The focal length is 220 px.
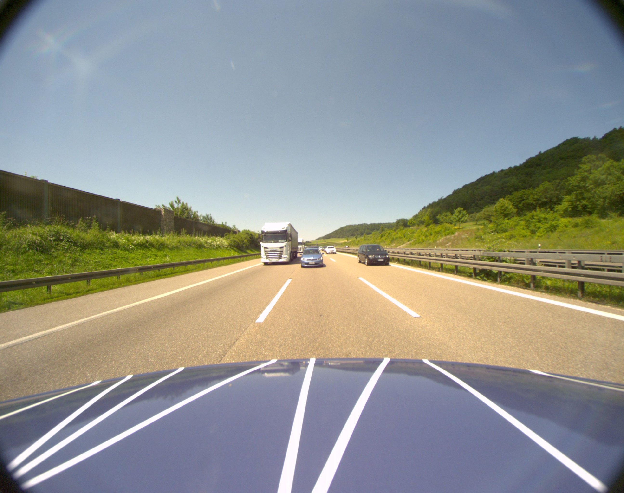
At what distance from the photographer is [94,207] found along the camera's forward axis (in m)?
15.8

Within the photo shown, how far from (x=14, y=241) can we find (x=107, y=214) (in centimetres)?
756

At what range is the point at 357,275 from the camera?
11865 mm

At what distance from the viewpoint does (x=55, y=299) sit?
7.38 m

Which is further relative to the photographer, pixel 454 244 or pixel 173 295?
pixel 454 244

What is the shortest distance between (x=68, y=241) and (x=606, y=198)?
223ft

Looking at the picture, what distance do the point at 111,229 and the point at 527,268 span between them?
25.9 metres

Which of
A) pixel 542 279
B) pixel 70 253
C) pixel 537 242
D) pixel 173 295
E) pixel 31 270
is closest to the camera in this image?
pixel 542 279

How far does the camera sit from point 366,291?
25.8 feet

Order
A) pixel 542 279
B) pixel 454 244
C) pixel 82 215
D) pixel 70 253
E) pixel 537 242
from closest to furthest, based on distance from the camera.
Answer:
pixel 542 279 < pixel 70 253 < pixel 82 215 < pixel 537 242 < pixel 454 244

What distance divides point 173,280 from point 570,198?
71.4m

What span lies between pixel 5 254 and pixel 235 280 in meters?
9.40

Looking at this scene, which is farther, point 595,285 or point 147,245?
point 147,245

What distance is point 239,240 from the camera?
39.3 m

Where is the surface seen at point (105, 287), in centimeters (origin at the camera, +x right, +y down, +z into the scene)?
(-873, 162, 919)

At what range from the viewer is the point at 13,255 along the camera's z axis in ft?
31.7

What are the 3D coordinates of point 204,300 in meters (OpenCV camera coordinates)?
(-3.56, 1.69, 7.18)

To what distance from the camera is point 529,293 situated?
7.40 metres

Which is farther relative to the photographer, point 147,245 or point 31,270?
point 147,245

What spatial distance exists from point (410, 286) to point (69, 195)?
2099 centimetres

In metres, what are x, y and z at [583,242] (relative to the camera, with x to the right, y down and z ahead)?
(30.27, -0.70, 24.54)

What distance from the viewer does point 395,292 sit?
24.7 ft

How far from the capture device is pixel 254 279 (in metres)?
11.9
